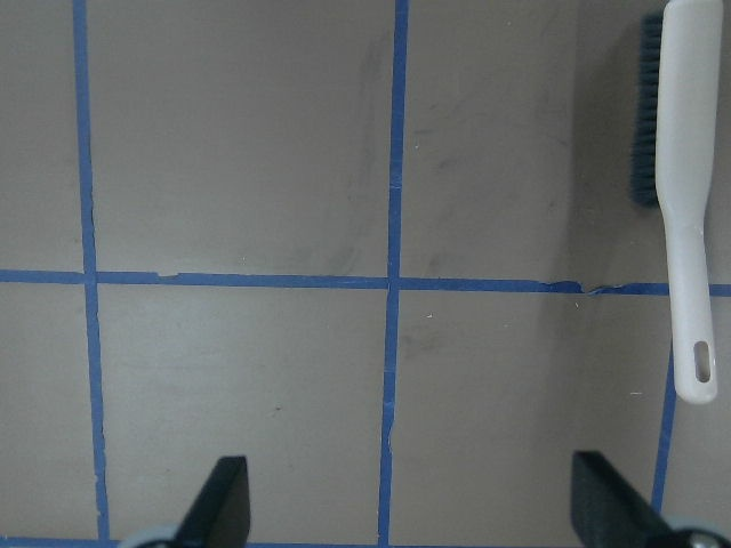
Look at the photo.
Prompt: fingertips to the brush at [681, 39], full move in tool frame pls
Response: right 0.197 meters, then up 0.197 meters, then forward 0.209 meters

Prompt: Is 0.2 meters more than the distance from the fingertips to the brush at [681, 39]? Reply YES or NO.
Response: NO

